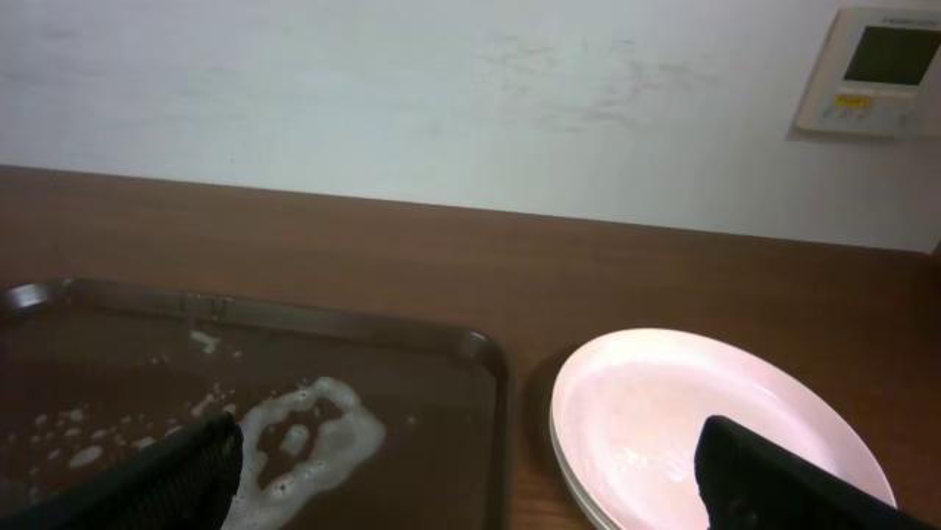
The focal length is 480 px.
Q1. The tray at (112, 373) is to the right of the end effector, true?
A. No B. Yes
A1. A.

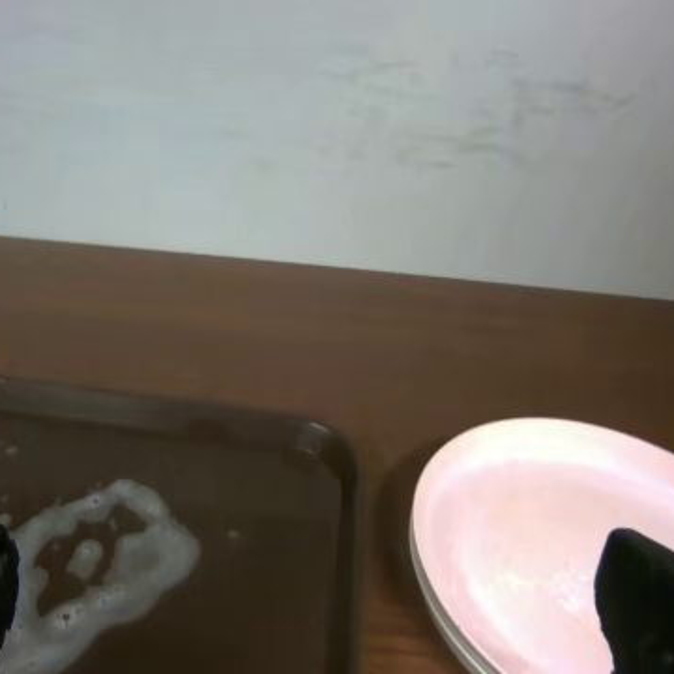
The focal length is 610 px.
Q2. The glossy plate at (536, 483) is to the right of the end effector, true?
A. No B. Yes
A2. B.

